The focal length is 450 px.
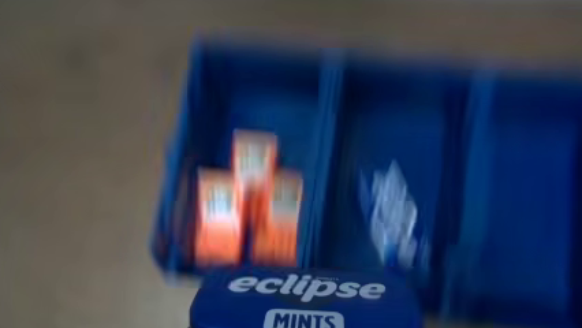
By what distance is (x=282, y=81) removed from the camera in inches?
13.39

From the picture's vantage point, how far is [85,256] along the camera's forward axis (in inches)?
14.55

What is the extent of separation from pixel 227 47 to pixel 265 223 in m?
0.126

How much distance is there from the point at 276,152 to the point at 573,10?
28.7 centimetres

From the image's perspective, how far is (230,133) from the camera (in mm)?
373

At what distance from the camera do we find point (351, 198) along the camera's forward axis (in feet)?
1.139

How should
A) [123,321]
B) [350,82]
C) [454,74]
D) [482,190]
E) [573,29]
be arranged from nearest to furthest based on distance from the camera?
[482,190]
[454,74]
[350,82]
[123,321]
[573,29]

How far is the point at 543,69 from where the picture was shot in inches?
14.56

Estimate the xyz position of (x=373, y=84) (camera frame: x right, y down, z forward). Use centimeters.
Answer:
(6.1, -5.8, 32.5)

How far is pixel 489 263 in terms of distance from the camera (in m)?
0.324

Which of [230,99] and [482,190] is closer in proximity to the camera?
[482,190]

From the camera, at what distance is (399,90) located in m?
0.331

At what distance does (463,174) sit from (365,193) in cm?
8.7

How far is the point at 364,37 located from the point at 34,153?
305 mm

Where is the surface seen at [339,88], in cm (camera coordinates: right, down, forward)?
(3.2, -5.0, 29.6)

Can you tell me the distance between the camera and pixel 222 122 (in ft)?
1.195

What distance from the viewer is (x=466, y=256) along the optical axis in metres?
0.261

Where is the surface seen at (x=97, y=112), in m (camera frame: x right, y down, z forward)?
(-0.170, -0.045, 0.407)

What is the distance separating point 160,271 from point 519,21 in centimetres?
37.0

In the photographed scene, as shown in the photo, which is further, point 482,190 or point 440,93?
point 440,93

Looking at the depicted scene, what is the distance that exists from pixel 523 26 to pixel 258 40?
23.2cm

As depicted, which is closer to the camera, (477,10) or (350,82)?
(350,82)

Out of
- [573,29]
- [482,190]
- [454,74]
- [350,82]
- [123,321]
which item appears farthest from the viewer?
[573,29]
